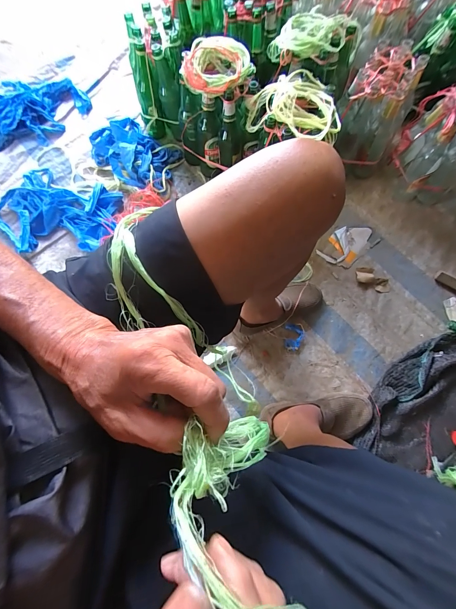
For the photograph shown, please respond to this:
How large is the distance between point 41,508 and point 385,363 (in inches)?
30.93

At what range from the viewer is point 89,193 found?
93.9 cm

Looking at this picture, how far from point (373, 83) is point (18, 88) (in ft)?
4.367

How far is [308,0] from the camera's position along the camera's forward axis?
974 millimetres

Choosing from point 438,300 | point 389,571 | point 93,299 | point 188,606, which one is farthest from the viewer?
point 438,300

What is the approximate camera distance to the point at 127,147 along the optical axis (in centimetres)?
91.9

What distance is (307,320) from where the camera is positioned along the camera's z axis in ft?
2.523

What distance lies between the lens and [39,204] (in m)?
0.908

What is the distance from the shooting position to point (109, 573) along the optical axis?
0.759 feet

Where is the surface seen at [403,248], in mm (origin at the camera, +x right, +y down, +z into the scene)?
(577, -185, 866)

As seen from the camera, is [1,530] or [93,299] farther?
[93,299]

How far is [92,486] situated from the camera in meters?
0.235

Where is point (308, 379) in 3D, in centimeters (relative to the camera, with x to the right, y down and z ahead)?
(21.9, 20.0, 72.3)

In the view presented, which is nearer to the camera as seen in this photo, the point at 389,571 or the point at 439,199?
the point at 389,571

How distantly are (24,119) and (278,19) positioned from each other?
3.223ft

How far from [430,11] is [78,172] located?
4.828 feet

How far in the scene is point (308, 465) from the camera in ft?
0.934

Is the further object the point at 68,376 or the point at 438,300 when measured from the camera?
the point at 438,300

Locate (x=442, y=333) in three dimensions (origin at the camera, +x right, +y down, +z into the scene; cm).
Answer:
(62.2, 8.5, 76.6)

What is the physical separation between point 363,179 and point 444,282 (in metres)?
0.431

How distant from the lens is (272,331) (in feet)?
2.481

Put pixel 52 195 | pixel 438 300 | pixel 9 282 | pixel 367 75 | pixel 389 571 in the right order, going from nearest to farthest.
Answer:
pixel 389 571 < pixel 9 282 < pixel 367 75 < pixel 438 300 < pixel 52 195

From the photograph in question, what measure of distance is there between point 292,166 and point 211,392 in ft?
0.732
